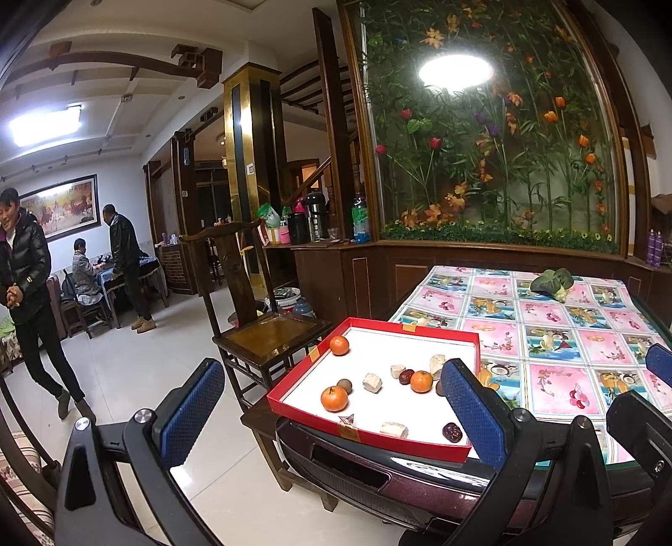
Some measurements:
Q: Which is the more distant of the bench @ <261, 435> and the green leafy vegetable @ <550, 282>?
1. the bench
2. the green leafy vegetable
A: 1
